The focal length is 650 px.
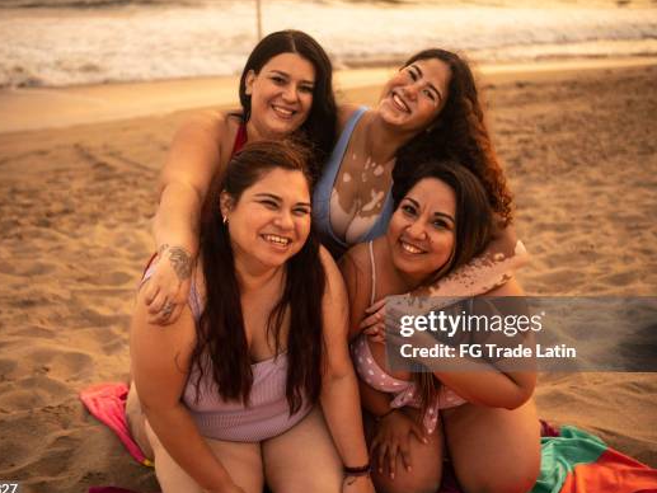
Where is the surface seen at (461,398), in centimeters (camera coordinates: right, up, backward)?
(58, -66, -283)

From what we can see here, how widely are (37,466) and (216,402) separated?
111cm

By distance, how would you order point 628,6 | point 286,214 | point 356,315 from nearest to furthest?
point 286,214
point 356,315
point 628,6

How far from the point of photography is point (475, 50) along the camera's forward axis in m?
18.9

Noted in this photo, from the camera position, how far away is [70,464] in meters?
3.00

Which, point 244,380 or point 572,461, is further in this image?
point 572,461

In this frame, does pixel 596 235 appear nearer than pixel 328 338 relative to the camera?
No

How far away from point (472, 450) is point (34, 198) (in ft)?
17.5

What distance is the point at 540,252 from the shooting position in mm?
5404

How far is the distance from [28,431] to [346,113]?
2.21 m

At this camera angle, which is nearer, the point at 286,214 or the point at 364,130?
the point at 286,214

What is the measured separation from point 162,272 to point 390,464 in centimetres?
133

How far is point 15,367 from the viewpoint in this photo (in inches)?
144

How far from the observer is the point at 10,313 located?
4.27 metres

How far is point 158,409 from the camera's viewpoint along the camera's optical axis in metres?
2.31

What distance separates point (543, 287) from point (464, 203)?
8.15ft

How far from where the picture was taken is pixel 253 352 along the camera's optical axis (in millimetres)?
2490

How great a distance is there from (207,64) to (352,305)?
43.8ft

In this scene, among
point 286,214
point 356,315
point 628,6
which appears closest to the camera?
point 286,214

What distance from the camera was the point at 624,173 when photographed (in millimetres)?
7273

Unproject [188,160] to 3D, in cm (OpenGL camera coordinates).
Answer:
(-63, 38, -291)

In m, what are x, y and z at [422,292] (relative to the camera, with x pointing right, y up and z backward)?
(0.39, -0.19, -2.70)

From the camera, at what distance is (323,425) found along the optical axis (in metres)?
2.69
